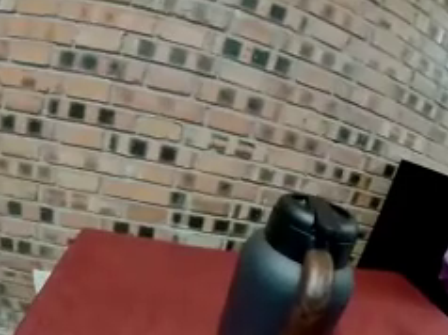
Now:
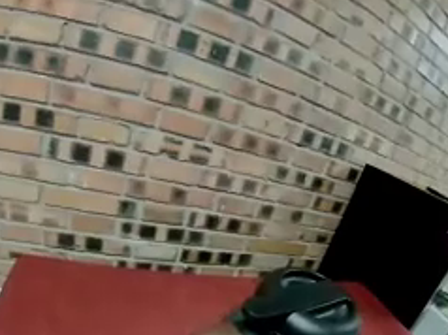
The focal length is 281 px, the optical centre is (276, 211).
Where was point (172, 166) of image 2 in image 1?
[219, 160]
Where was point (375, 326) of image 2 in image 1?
[409, 317]
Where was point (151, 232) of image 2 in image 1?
[199, 222]
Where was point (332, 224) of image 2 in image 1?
[370, 220]
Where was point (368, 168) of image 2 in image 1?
[403, 163]
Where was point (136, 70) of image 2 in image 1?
[187, 74]
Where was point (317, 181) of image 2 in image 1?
[354, 176]
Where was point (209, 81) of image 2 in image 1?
[252, 83]
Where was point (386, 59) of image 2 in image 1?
[416, 58]
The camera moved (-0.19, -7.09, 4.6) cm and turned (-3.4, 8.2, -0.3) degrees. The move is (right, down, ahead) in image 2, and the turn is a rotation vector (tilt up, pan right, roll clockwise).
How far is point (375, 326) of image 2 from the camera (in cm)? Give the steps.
Same point in image 1: (409, 317)
Lens distortion: too large to triangulate
Estimated depth ≈ 59.9 cm
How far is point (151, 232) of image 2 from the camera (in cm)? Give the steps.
Same point in image 1: (199, 222)
Lens distortion: too large to triangulate
Estimated depth ≈ 72.2 cm
